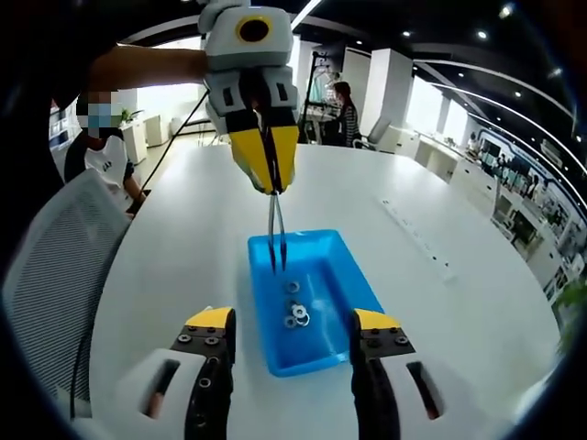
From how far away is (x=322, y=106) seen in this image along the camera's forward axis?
166.0 cm

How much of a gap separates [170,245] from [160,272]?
5.8 centimetres

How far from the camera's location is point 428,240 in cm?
35.3

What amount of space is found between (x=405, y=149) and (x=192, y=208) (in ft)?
11.125

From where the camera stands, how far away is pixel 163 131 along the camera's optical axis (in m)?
3.067

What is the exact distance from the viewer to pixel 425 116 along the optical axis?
3.632 m

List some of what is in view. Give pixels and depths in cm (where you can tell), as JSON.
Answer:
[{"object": "container", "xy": [324, 269], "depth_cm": 27.1}, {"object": "tweezers", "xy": [271, 231]}]

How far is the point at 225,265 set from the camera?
26.1cm

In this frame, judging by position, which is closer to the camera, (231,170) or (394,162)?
(231,170)

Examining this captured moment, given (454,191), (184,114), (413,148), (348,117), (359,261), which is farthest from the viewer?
(184,114)

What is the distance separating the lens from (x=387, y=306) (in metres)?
0.229

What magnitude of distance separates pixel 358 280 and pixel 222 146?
2.377 feet

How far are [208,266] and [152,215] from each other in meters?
0.200

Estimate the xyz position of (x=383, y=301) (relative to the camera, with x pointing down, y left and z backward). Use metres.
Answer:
(0.108, -0.124, -0.236)

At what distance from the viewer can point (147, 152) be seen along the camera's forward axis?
281.7cm

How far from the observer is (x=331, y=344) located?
185 millimetres

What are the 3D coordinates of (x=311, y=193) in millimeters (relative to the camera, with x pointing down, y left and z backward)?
(-71, -39, -448)

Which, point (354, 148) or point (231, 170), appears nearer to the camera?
point (231, 170)
